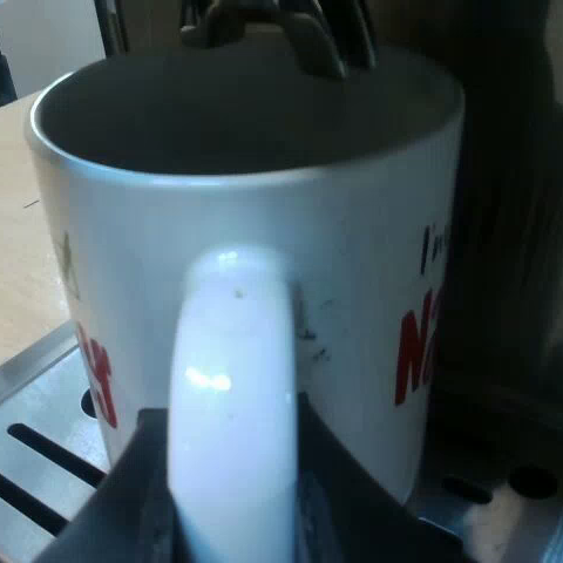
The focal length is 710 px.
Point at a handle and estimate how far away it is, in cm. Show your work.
Pixel: (232, 388)
Endpoints: (169, 405), (297, 405)
Size in pixels = 297 - 169 = 128 px
Actual size ≈ 1.7 cm
Depth = focal length · actual size / size in pixels = 710 · 1.7 / 128 = 9.4 cm
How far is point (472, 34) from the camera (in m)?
0.151
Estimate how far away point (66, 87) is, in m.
0.158
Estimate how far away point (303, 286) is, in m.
0.126
